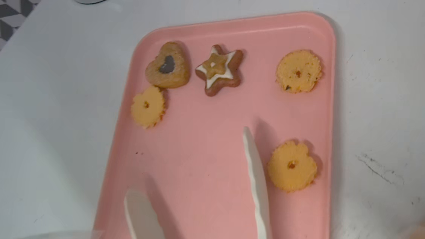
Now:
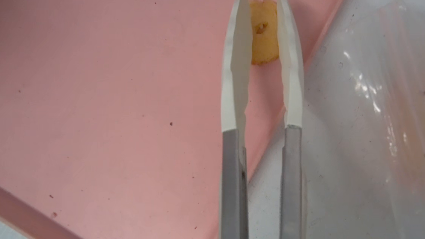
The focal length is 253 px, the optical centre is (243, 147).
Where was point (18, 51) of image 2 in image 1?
[156, 220]
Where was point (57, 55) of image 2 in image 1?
[180, 226]
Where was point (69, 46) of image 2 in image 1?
[188, 220]
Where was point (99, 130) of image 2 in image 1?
out of view
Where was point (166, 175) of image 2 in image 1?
out of view
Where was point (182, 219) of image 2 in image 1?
out of view
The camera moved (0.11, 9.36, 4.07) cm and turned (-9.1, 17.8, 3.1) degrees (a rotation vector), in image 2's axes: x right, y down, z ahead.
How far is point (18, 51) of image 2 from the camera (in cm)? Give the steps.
Match in image 1: (156, 220)
Lens distortion: small, but non-square pixels can throw off triangulation
Depth by eye ≈ 16.8 cm
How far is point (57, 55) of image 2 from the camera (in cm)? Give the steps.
Match in image 1: (180, 226)
Lens distortion: small, but non-square pixels can throw off triangulation
Depth by eye ≈ 16.8 cm
